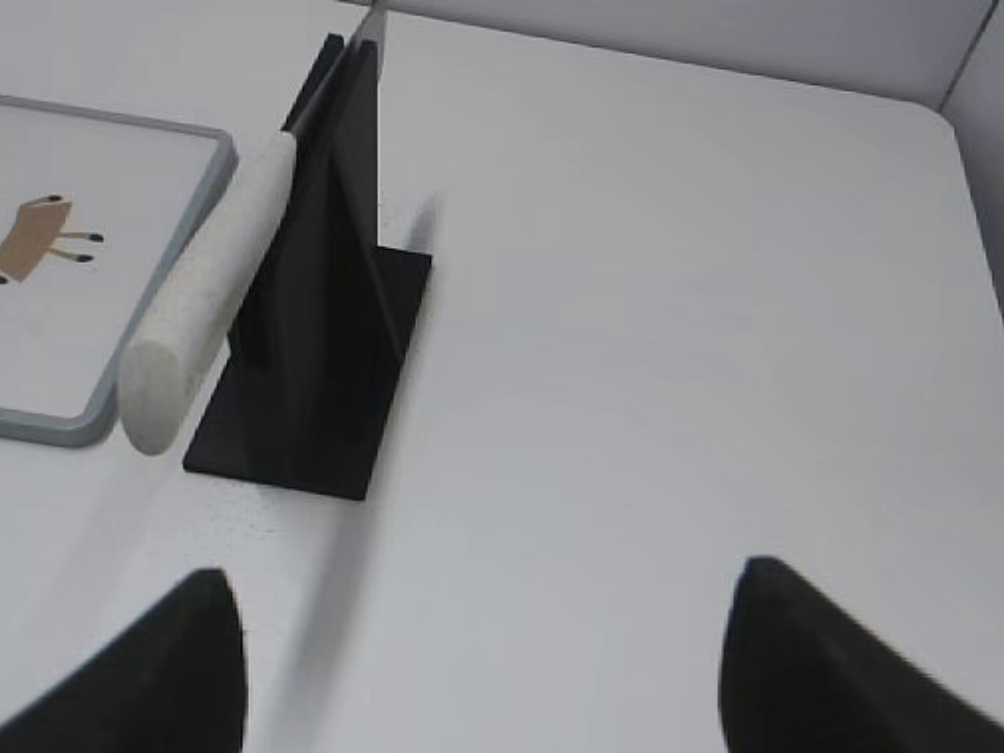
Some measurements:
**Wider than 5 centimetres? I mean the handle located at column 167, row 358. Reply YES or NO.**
NO

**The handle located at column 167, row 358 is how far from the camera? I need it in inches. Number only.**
10.2

